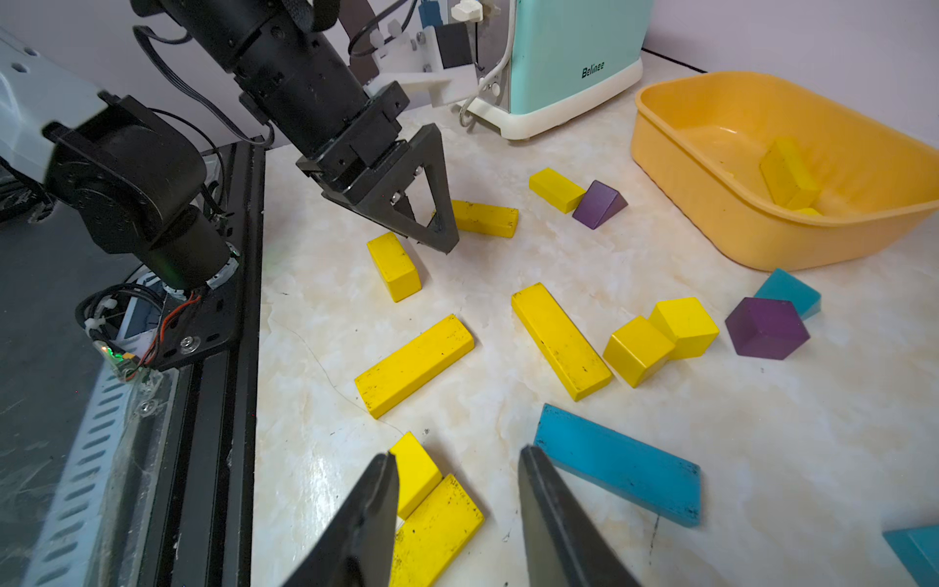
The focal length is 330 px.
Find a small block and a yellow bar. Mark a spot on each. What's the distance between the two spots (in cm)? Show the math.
Small block: pixel (396, 377), depth ≈ 24.3 cm
Yellow bar: pixel (578, 365), depth ≈ 23.4 cm
Offset across the image ≈ 13.2 cm
Depth offset = 24.3 − 23.4 = 0.9 cm
Distance = √(offset across the image² + depth offset²) = √(13.2² + 0.9²) = 13.2 cm
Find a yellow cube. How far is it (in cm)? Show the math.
Location: (680, 319)
Opposite edges: (666, 336), (707, 314)
Span in the image = √((707 − 666)² + (336 − 314)²) = 47 px
True span ≈ 3.4 cm
Depth = focal length × true span ÷ span in the image = 330 × 3.4 ÷ 47 = 23.9 cm
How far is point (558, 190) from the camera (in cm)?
36.2
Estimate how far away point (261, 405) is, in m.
0.256
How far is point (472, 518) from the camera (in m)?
0.185
